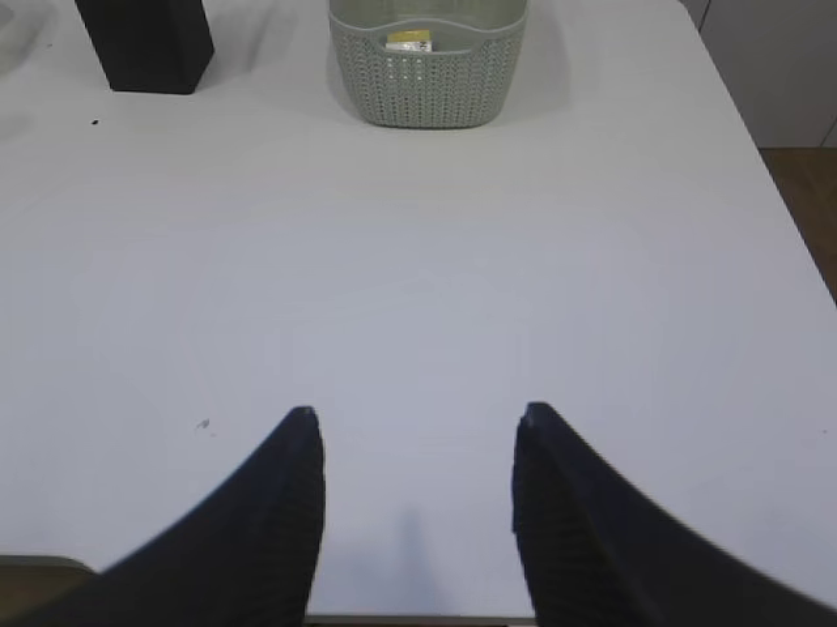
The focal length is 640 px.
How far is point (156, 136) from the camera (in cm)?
52.3
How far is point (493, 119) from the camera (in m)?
0.538
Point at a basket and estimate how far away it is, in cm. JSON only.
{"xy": [454, 85], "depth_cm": 48.7}
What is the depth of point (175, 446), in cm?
35.6
